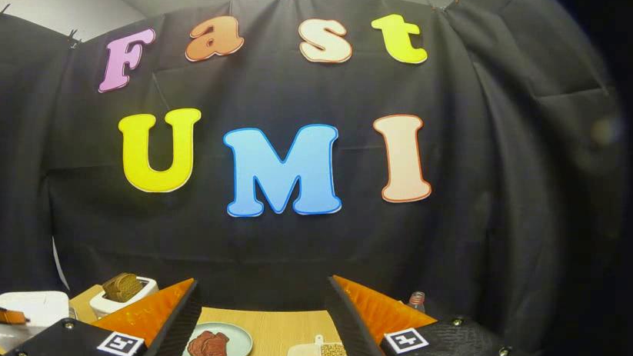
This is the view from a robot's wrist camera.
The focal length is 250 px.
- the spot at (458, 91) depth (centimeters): 78.6
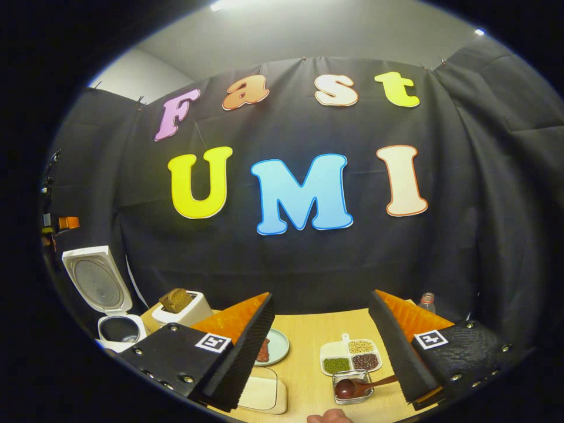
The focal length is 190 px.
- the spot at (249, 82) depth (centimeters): 72.4
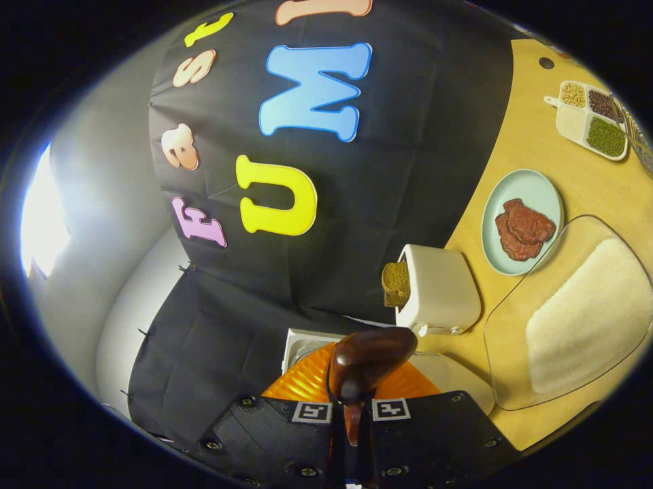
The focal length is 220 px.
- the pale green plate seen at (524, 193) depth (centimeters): 27.2
